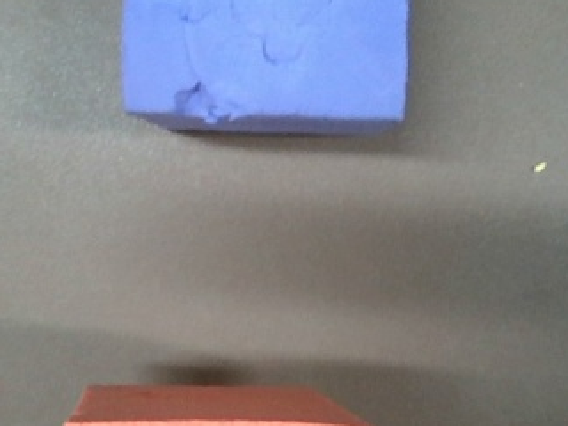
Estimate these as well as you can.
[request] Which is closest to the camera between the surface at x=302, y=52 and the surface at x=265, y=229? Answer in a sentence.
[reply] I'd say the surface at x=302, y=52.
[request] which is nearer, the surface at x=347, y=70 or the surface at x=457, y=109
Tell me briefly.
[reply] Going with the surface at x=347, y=70.
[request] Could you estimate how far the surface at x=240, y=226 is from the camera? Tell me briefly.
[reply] Depth: 209 mm.
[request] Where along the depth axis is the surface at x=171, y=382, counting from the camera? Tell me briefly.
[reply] Roughly 211 mm.
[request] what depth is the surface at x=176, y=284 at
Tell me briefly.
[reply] Roughly 209 mm from the viewpoint.
